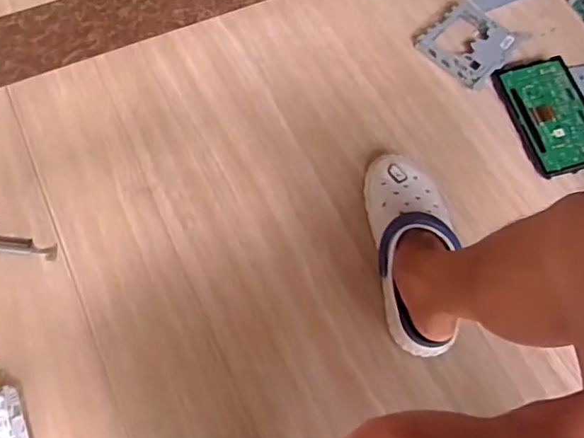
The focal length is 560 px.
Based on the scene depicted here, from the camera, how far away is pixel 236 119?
897mm

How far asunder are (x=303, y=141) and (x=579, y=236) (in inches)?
22.23

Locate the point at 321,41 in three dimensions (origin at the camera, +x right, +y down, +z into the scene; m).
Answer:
(0.053, -0.321, 0.974)

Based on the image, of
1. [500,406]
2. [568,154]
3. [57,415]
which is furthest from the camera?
[568,154]

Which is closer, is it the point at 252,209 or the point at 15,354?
the point at 15,354

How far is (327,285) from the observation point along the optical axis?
81.2 cm

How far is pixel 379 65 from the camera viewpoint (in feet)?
3.171

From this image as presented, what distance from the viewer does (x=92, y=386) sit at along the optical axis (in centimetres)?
71.5

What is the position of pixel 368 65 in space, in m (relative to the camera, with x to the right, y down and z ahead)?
(0.134, -0.273, 0.964)

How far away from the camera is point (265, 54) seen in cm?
95.4

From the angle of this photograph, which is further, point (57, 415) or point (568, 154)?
point (568, 154)

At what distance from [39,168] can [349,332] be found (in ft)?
1.675

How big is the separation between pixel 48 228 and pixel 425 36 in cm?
70.3

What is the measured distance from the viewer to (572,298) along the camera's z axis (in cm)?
38.5

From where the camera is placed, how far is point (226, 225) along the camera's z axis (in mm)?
832

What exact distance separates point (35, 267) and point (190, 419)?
0.951ft

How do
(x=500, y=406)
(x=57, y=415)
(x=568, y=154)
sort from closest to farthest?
1. (x=57, y=415)
2. (x=500, y=406)
3. (x=568, y=154)

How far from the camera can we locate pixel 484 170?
2.992 feet

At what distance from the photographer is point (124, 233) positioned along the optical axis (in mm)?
805

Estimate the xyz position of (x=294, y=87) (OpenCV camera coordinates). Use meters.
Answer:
(0.003, -0.226, 0.933)

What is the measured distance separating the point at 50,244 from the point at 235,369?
0.309m

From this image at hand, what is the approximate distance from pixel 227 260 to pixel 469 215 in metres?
0.376

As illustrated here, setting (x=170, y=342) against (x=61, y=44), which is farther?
(x=61, y=44)
